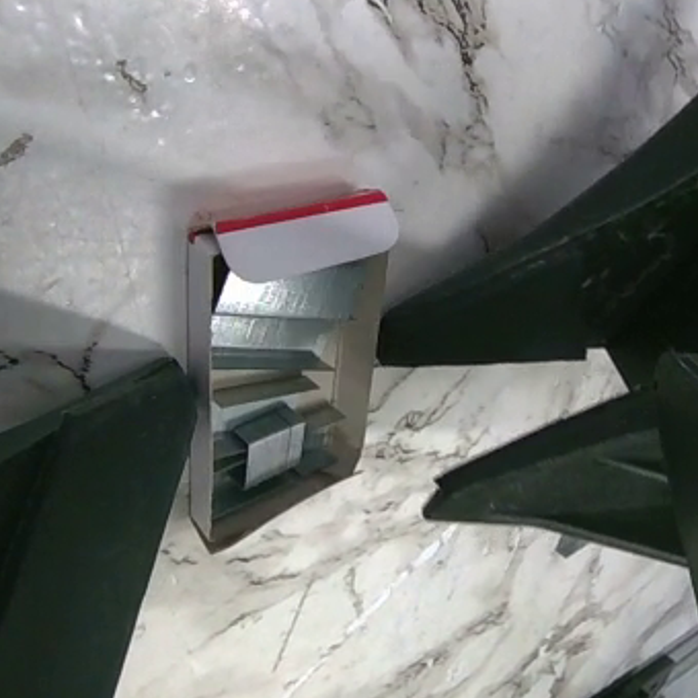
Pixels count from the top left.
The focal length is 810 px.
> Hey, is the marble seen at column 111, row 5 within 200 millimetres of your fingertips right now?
Yes.
